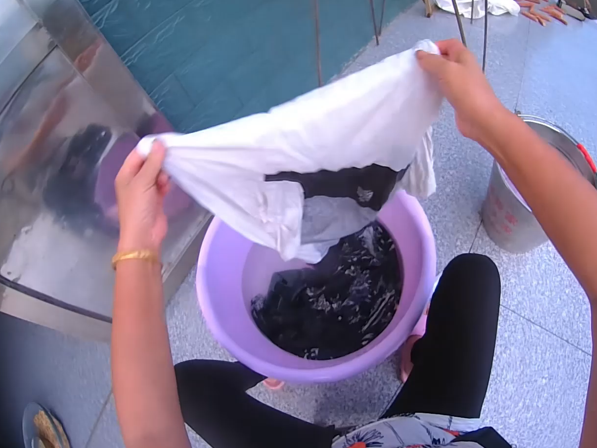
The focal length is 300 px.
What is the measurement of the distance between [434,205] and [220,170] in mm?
711

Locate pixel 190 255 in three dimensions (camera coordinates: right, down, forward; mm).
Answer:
(-357, 100, 937)

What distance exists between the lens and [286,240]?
458 millimetres

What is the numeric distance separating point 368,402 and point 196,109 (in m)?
0.921

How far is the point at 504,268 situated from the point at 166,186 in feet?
2.766

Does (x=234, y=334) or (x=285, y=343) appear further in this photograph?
(x=285, y=343)

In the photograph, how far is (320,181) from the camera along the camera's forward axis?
0.426 metres

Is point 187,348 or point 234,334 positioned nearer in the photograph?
point 234,334

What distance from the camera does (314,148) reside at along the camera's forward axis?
339 mm

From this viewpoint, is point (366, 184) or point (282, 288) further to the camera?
point (282, 288)

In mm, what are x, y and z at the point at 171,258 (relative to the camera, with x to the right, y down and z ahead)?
(-391, 100, 862)

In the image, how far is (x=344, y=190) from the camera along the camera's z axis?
451 millimetres

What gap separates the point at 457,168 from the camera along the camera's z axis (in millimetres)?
892

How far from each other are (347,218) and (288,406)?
0.540 m

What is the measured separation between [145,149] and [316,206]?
289 mm

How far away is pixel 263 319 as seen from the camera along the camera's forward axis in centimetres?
78.2

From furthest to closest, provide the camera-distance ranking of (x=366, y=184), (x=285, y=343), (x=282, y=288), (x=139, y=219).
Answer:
1. (x=282, y=288)
2. (x=285, y=343)
3. (x=366, y=184)
4. (x=139, y=219)

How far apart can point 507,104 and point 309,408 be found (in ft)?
4.411

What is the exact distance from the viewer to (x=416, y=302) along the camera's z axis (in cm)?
57.2

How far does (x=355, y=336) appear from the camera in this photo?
2.200ft

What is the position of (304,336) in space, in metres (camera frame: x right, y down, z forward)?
(0.012, 0.278, 0.706)

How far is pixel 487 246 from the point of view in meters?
0.751

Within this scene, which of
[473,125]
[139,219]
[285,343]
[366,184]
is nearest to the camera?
[473,125]
